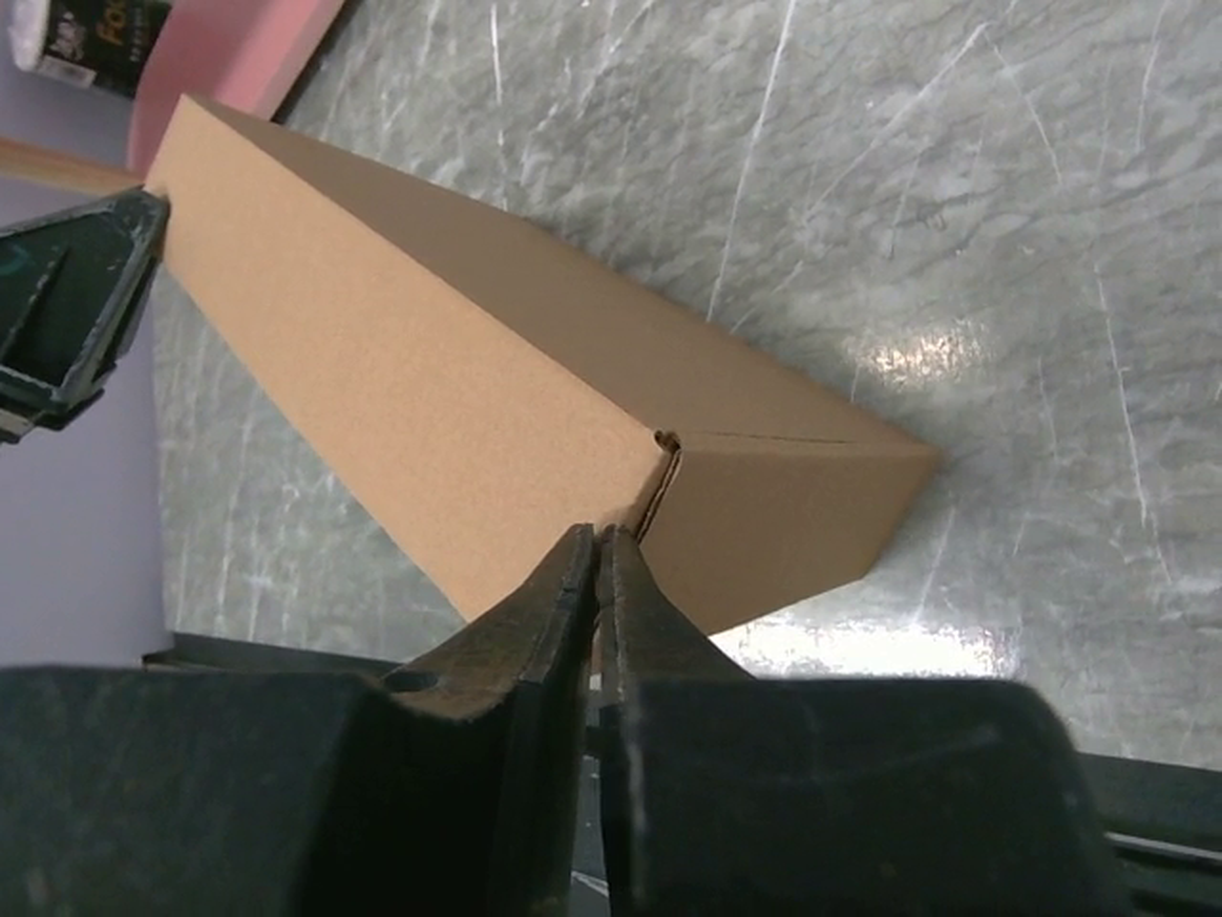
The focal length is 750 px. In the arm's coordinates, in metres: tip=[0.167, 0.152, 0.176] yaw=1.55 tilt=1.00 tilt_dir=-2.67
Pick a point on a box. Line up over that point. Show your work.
Box: at (499, 392)
Going straight down, the gripper lands at: (896, 485)
Gap right in the image ≈ -0.033 m
Gap up in the image ≈ 0.031 m
Image right, in the arm's axes = (cos(yaw), sin(yaw)) = (cos(1.55), sin(1.55)) = (0.021, 1.000)
Image up, in the arm's axes = (-sin(yaw), cos(yaw)) = (-1.000, 0.021)
Move = gap right * image right + gap up * image up = -0.033 * (0.021, 1.000) + 0.031 * (-1.000, 0.021) = (-0.032, -0.032) m
Target = tip + move = (0.167, 0.152) + (-0.032, -0.032) = (0.135, 0.120) m
Distance to move = sqrt((-0.032)^2 + (-0.032)^2) = 0.045 m
Lined up already (within 0.02 m)? 0.045 >= 0.02, so no
